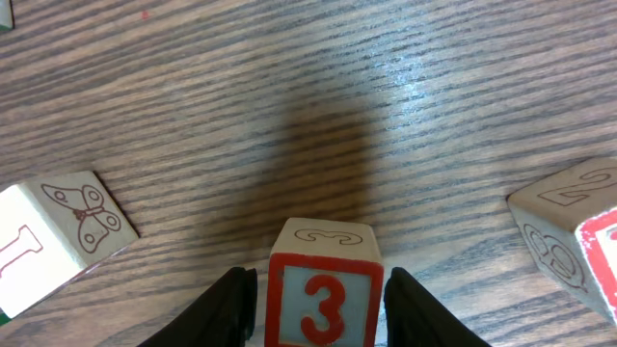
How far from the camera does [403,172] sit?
105 millimetres

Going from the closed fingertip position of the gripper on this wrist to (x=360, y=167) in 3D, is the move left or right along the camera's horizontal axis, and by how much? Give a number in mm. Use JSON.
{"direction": "right", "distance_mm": 18}

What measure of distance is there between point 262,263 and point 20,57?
0.115 meters

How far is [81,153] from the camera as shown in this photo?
11.6cm

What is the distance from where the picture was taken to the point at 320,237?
0.294 ft

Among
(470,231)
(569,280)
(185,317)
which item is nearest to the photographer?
(185,317)

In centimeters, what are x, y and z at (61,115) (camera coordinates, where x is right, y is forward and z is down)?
(-9.2, 11.4, -2.2)

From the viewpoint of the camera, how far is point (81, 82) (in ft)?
0.365

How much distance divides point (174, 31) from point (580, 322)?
0.560ft

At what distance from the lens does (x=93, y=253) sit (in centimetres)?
9.4

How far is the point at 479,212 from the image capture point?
0.104m

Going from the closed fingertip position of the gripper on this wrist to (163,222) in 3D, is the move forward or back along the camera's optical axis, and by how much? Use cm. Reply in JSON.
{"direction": "forward", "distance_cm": 2.1}

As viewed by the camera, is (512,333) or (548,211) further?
(512,333)

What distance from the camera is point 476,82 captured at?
0.323ft

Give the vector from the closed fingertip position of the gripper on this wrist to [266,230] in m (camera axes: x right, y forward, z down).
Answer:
(-0.015, 0.017, -0.014)

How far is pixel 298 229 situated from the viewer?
9.6 cm

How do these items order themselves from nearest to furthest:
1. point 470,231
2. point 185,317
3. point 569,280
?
point 185,317, point 569,280, point 470,231

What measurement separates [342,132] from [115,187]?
0.284 ft

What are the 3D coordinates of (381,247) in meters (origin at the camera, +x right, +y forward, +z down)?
(0.025, 0.109, 0.025)

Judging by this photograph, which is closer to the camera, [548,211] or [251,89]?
[548,211]

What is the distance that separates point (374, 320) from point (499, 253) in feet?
0.189

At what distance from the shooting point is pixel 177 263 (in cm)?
11.8

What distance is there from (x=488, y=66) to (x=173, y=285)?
0.135 meters

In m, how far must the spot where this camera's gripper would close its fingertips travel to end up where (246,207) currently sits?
0.035

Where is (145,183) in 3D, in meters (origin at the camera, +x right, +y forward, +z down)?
(-0.061, 0.115, 0.003)

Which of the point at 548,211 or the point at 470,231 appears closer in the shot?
the point at 548,211

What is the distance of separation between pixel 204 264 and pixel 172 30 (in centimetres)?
8.4
